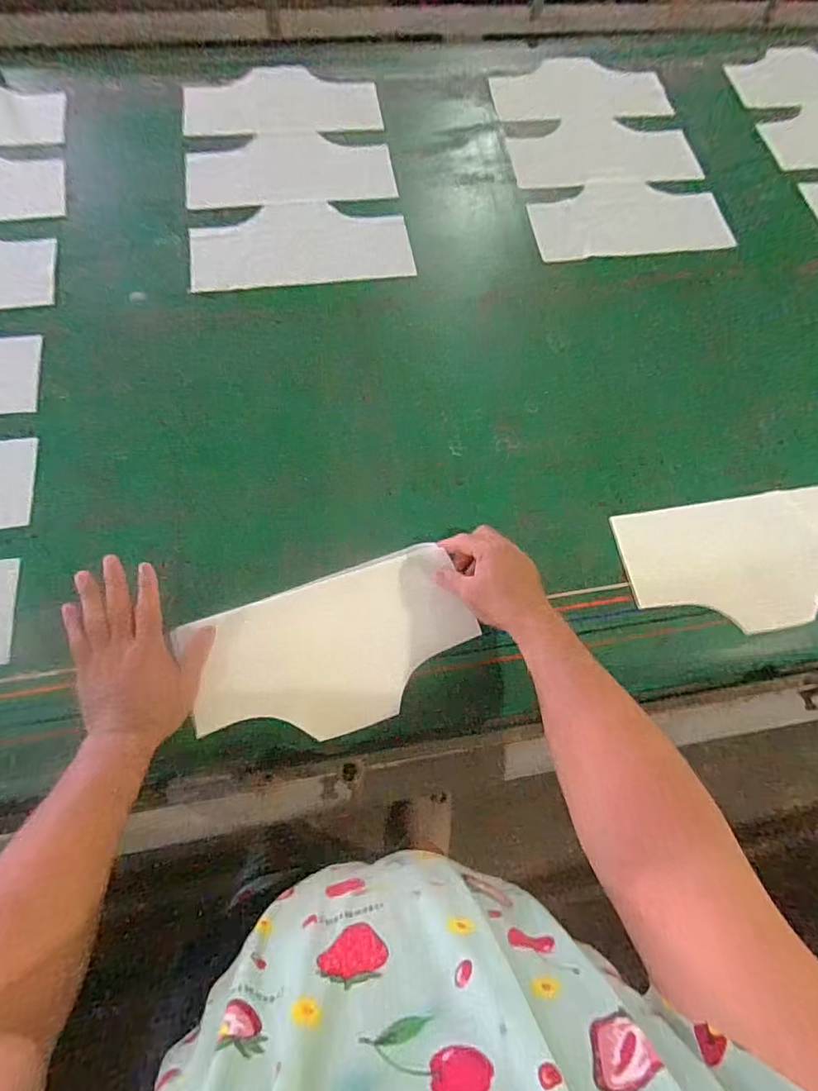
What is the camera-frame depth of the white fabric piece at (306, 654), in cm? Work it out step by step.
Edges: (193, 720), (478, 621)
Real span across the line of sight ≈ 33.6 cm
Span in the image = √((478 - 193)² + (720 - 621)²) = 302 px
Focal length ≈ 520 px
Distance = focal length × real span / span in the image = 520 × 33.6 / 302 = 57.9 cm
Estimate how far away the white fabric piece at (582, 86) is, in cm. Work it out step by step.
Edges: (490, 92), (664, 87)
Real span across the line of sight ≈ 32.6 cm
Span in the image = √((664 - 490)² + (92 - 87)²) = 174 px
Distance = focal length × real span / span in the image = 520 × 32.6 / 174 = 97.4 cm
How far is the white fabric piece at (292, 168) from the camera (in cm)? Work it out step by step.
Edges: (186, 176), (391, 164)
Real span across the line of sight ≈ 33.8 cm
Span in the image = √((391 - 186)² + (176 - 164)²) = 205 px
Distance = focal length × real span / span in the image = 520 × 33.8 / 205 = 85.7 cm
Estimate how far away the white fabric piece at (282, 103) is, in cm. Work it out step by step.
Edges: (182, 104), (377, 96)
Real span across the line of sight ≈ 34.8 cm
Span in the image = √((377 - 182)² + (104 - 96)²) = 195 px
Distance = focal length × real span / span in the image = 520 × 34.8 / 195 = 92.8 cm
